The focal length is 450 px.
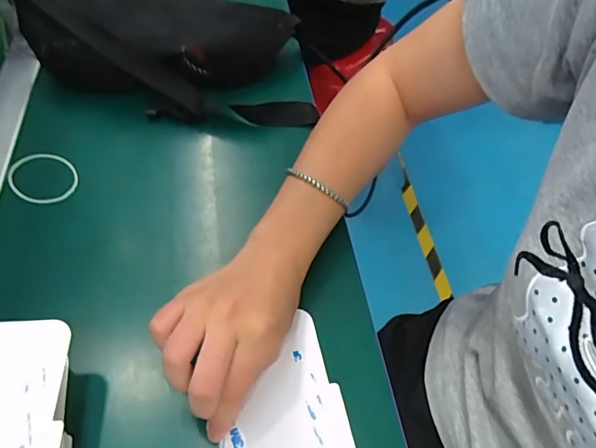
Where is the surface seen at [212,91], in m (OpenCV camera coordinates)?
(-0.092, -0.141, 0.483)

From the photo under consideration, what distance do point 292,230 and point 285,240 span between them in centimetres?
1.1

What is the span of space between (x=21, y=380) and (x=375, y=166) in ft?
1.004

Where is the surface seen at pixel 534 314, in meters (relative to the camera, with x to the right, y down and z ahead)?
(0.137, 0.053, 0.260)

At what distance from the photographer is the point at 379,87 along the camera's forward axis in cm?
39.2

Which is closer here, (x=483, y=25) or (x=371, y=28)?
(x=483, y=25)

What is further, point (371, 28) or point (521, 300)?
point (371, 28)

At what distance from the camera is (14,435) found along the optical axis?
226mm

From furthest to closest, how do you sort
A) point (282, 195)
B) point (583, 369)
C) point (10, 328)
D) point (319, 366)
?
point (282, 195) → point (319, 366) → point (10, 328) → point (583, 369)

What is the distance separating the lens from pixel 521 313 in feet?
0.909

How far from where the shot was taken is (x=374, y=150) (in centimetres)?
39.4

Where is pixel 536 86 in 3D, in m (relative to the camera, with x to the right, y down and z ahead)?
(0.143, -0.082, 0.275)

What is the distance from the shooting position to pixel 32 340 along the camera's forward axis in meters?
0.258

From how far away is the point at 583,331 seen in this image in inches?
9.02

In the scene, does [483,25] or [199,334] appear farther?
[483,25]

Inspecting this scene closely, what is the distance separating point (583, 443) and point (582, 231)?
114 millimetres

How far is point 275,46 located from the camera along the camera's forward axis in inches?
19.24

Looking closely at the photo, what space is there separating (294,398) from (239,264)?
0.318 ft

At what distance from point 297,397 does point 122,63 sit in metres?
0.344

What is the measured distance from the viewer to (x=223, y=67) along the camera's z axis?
467 mm

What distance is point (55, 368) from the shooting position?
0.250 meters

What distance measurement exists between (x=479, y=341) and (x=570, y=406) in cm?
14.7

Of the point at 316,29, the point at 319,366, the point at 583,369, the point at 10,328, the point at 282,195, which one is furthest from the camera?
the point at 316,29
